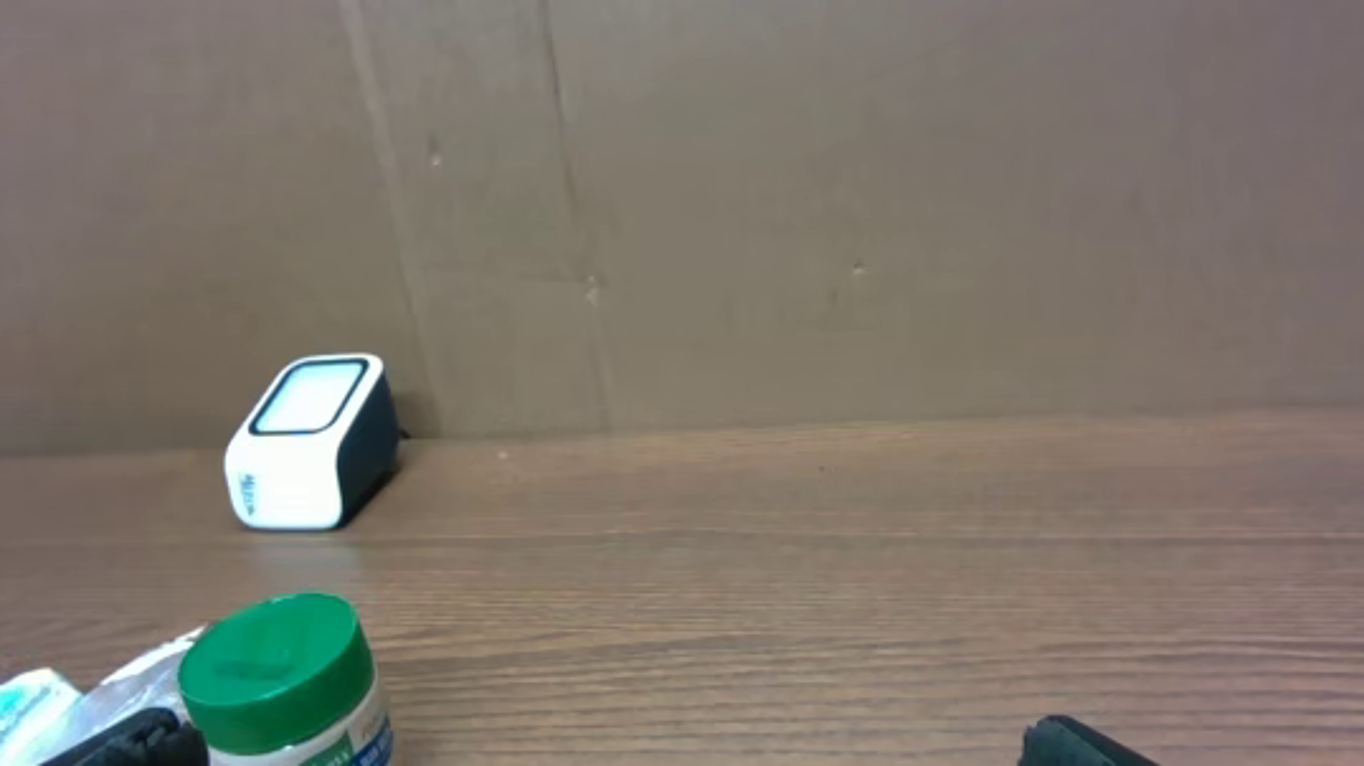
To move the white barcode scanner toward the middle of the image, do I slide it right or left? right
For a loop over y counting down from height-1 in top-left-origin pixel coordinates, which is reached first, the small bottle at [282, 693] or the white barcode scanner? the small bottle
If a marble started at the white barcode scanner and rolled straight toward the left edge of the photo, would it cross the photo's centre line? no
